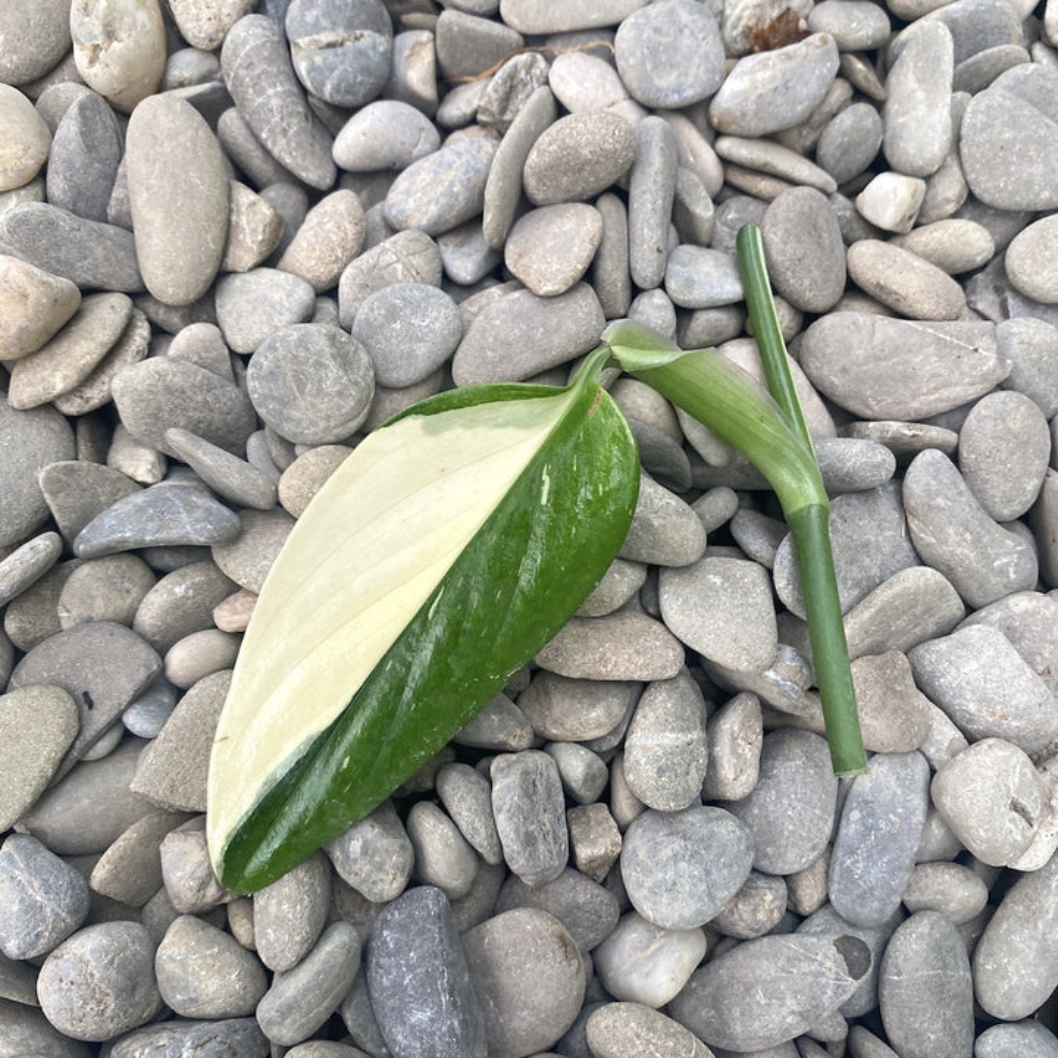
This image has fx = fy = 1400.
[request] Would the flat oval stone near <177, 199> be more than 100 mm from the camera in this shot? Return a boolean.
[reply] True
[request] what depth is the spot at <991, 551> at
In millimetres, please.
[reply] About 298 mm.
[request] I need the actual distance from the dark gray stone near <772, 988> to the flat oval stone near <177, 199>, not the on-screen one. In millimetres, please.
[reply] About 206 mm.
